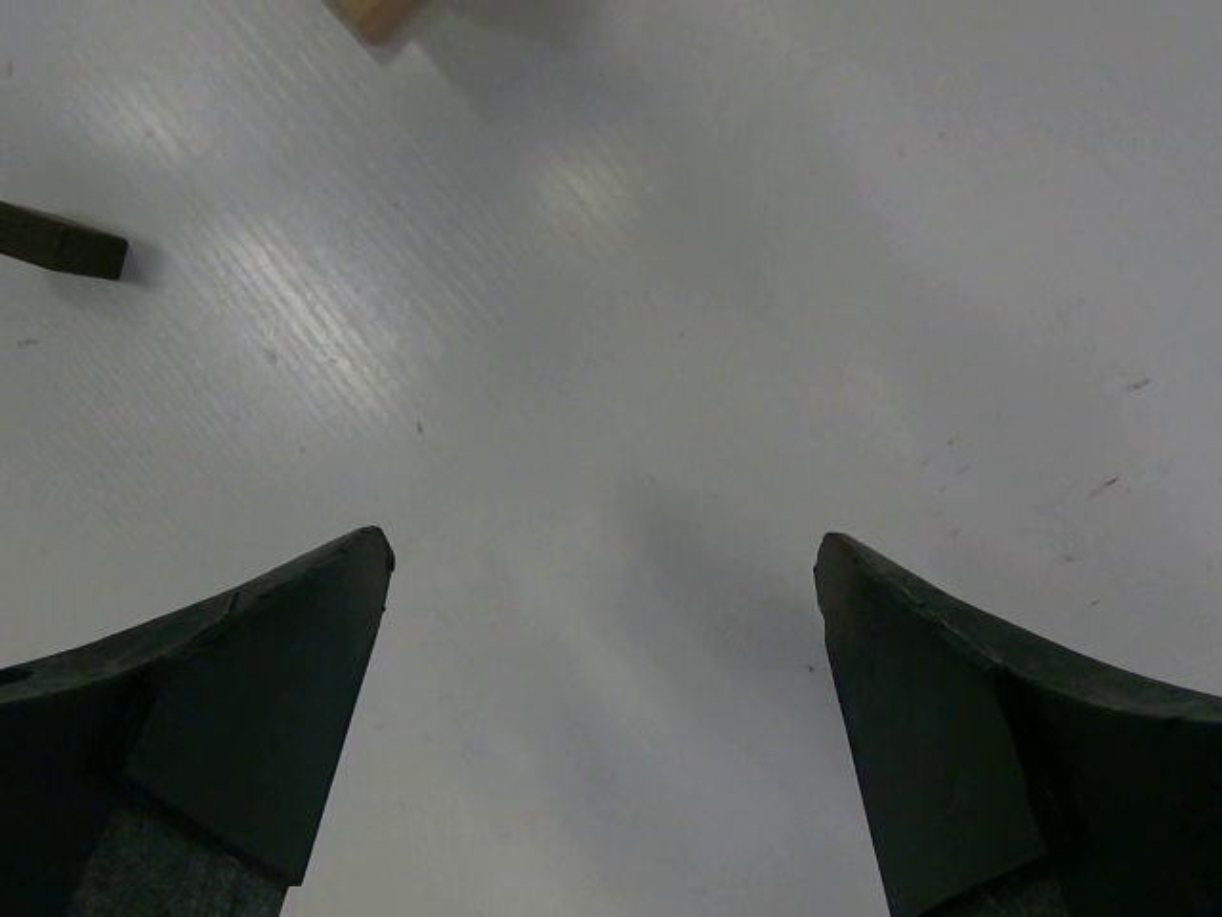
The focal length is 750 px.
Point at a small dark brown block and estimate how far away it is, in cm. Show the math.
Location: (44, 239)
Edges: (51, 268), (66, 220)
Size in pixels = sqrt((66 - 51)^2 + (268 - 220)^2) = 50 px
Actual size ≈ 1.5 cm
Distance = focal length * actual size / size in pixels = 750 * 1.5 / 50 = 22.5 cm
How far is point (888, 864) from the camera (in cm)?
10.8
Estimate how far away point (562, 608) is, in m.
0.268
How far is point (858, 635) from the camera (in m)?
0.123
